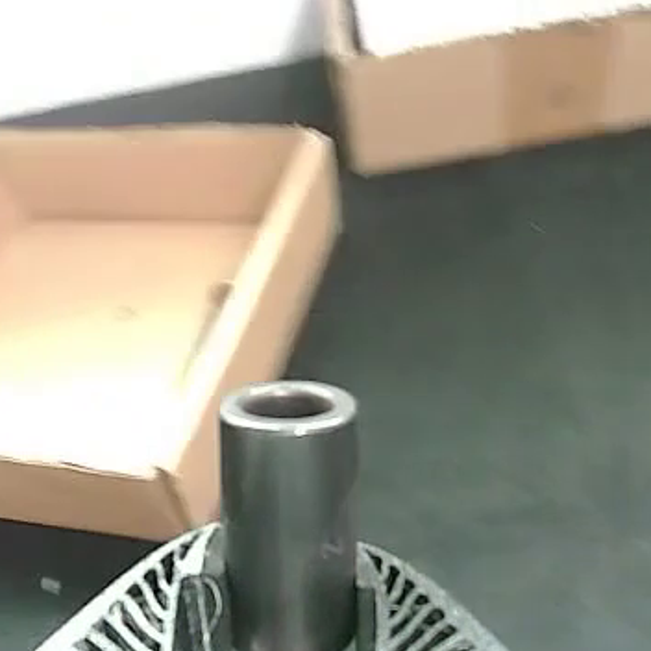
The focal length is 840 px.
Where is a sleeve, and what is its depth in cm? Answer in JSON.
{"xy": [293, 478], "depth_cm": 11.2}
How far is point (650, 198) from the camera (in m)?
0.324
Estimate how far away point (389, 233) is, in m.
0.340
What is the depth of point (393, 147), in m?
0.353
